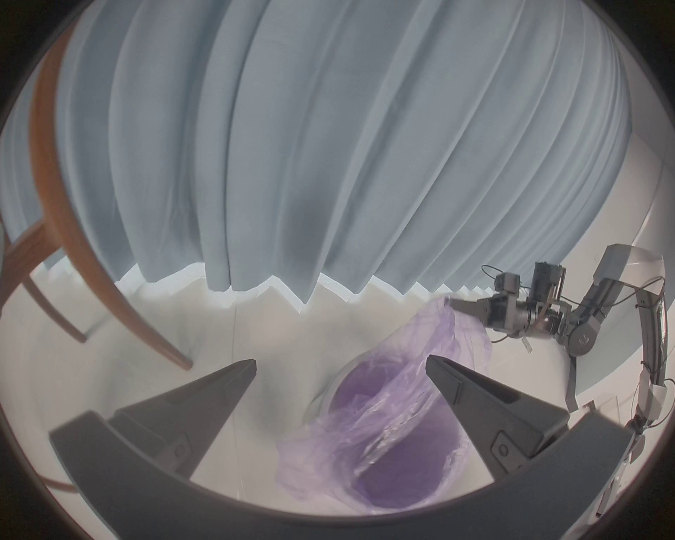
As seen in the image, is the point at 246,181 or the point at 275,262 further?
the point at 275,262

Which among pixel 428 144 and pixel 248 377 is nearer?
pixel 248 377

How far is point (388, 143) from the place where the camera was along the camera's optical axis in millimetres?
340

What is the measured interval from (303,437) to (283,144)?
580 mm

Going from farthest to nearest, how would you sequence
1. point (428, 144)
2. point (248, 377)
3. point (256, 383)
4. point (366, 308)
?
point (366, 308)
point (256, 383)
point (428, 144)
point (248, 377)

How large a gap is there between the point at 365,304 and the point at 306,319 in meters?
0.222

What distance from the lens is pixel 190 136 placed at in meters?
0.230

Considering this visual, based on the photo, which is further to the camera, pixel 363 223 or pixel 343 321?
pixel 343 321

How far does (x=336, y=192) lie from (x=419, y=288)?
649mm

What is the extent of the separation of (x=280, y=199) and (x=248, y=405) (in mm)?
456

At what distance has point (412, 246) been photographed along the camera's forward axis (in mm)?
574

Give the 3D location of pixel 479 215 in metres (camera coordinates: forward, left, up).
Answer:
(0.518, -0.497, 0.191)

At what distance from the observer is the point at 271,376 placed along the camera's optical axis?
37.3 centimetres

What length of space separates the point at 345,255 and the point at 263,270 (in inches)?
9.52

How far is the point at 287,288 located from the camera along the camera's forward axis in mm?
564

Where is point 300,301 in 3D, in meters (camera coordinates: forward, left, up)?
(0.548, 0.111, -0.097)

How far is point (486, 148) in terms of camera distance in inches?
13.11

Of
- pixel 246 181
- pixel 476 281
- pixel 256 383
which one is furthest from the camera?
pixel 476 281

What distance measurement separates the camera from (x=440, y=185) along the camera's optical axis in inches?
17.50

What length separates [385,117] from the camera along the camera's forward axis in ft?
1.019

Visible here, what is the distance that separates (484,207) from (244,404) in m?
0.884

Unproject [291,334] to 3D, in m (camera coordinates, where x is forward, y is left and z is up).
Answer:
(0.467, 0.121, -0.172)

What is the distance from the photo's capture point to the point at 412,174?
1.165 ft
